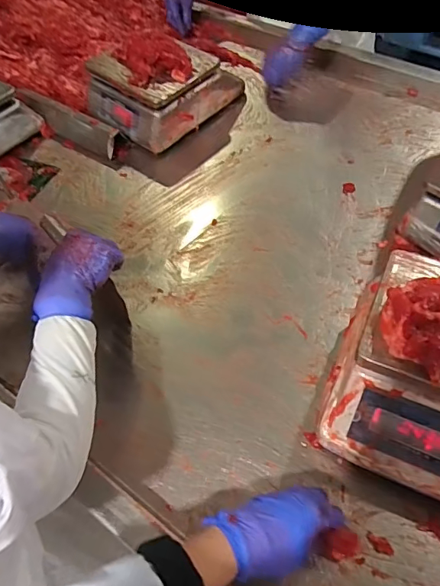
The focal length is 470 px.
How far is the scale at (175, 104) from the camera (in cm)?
96.9
